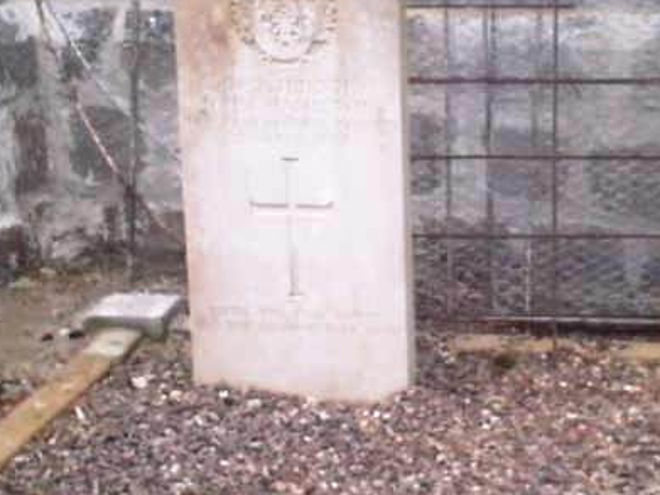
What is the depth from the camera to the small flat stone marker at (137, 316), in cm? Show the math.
Opposite edges: (83, 311), (178, 316)
Physical span parallel to the image plane ≈ 27.4 cm
Span in pixels = √((178 − 83)² + (316 − 311)²) = 95 px
Focal length ≈ 1870 px
Depth = focal length × physical span ÷ span in pixels = 1870 × 27.4 ÷ 95 = 539.3 cm
